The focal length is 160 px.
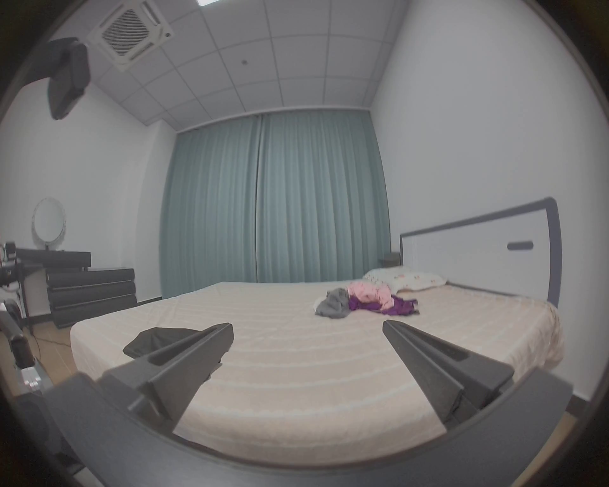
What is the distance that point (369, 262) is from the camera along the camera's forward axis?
1.933 m

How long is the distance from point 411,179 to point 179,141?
355.1 centimetres

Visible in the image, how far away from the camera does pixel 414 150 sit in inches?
48.60

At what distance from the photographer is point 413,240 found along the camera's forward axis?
141.0 centimetres

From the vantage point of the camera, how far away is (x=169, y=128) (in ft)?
6.362

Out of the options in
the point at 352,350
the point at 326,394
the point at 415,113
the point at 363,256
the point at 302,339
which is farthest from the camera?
the point at 363,256

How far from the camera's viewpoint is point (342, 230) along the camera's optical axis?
1.950m

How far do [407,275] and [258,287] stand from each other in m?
1.203

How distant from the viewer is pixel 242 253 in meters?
1.970

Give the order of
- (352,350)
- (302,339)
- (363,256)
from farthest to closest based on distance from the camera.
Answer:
(363,256)
(302,339)
(352,350)

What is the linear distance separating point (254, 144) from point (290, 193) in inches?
37.57

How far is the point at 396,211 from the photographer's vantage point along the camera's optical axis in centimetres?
173.3

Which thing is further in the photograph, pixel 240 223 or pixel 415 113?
pixel 240 223

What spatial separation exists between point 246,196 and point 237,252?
2.358 ft

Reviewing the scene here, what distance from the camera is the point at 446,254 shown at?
971 millimetres

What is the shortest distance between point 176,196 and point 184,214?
390mm

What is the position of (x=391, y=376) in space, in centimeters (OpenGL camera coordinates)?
(19.7, -29.9, -28.2)

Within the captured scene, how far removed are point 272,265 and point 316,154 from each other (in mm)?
1544

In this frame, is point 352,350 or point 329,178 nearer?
point 352,350

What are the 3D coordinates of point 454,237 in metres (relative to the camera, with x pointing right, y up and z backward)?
(1.032, 0.041, -0.885)

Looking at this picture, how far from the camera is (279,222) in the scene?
6.497 feet

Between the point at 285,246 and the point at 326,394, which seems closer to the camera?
the point at 326,394

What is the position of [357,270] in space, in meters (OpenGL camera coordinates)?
(0.654, -0.328, -1.931)
